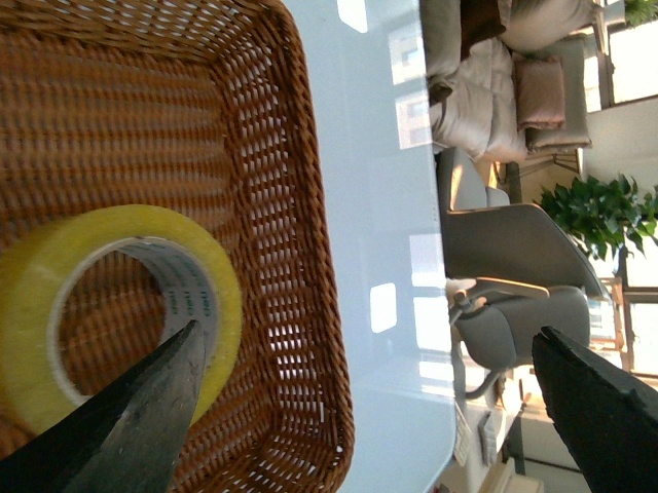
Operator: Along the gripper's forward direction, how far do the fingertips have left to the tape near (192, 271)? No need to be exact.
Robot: Around 4 inches.
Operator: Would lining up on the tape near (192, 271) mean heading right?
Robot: No.
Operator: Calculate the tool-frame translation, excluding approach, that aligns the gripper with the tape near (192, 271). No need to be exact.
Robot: 3 inches to the left / 2 inches down.
